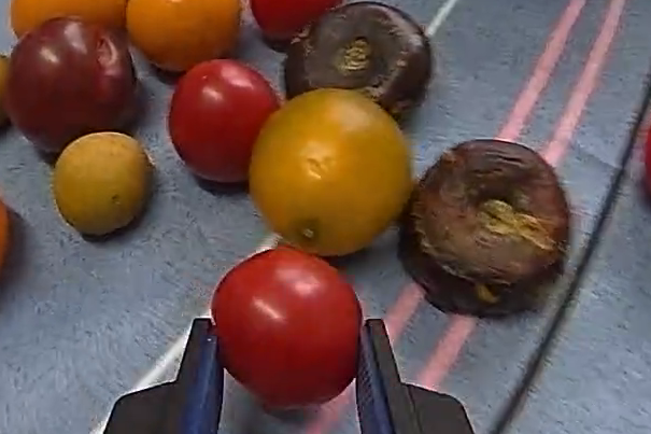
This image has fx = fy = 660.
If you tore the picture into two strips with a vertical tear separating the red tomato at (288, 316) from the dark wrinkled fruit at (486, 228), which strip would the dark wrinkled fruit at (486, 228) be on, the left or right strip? right
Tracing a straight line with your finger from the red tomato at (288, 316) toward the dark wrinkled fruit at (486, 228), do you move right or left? right
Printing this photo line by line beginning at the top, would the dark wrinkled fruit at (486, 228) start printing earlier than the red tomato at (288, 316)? yes
